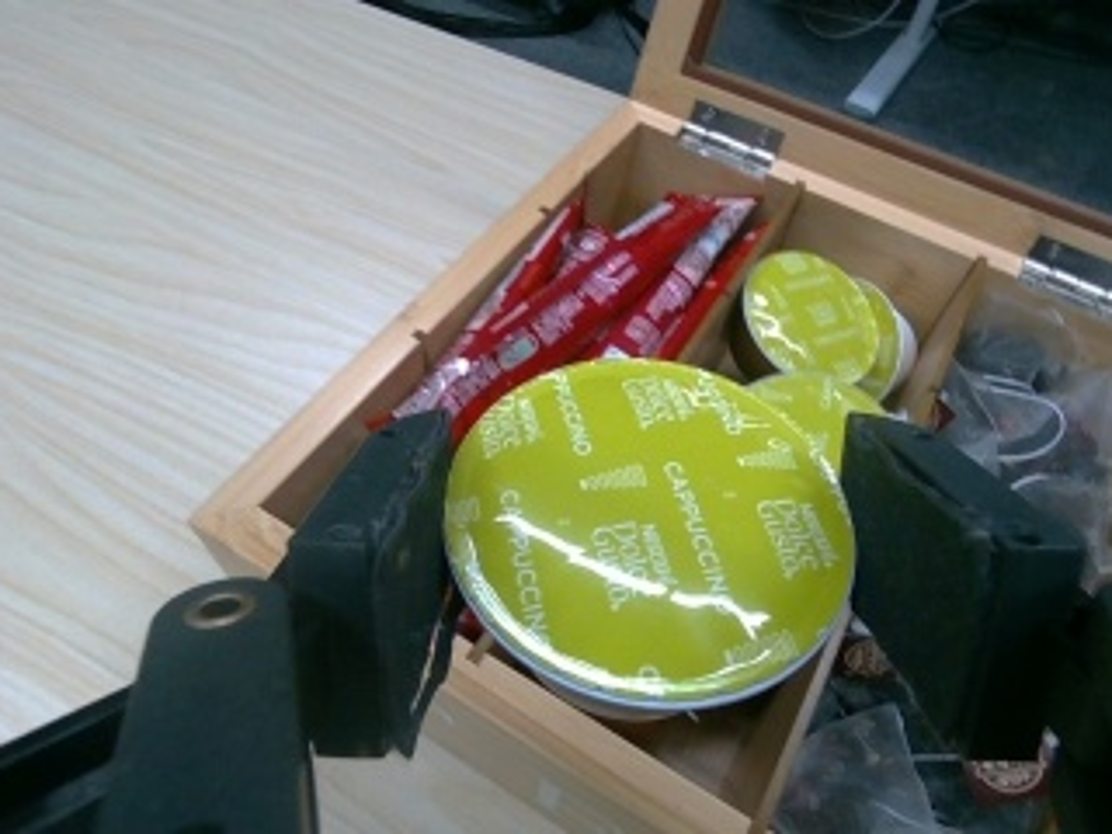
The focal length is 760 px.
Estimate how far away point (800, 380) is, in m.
0.21
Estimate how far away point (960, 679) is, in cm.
7.2
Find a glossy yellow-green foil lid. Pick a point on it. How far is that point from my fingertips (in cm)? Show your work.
Where the fingertips would meet: pixel (642, 460), depth ≈ 11.2 cm
Glossy yellow-green foil lid: pixel (651, 540), depth ≈ 8.1 cm
Ahead = object depth - fingertip depth = 8.1 - 11.2 = -3.1 cm
Right of the fingertips ≈ -0.1 cm
Down from the fingertips ≈ 0.7 cm
Straight-line distance = √(ahead² + right² + down²) = √((-3.1)² + (-0.1)² + 0.7²) = 3.2 cm
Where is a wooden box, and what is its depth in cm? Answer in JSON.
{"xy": [929, 227], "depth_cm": 27.8}
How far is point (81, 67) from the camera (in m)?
0.42
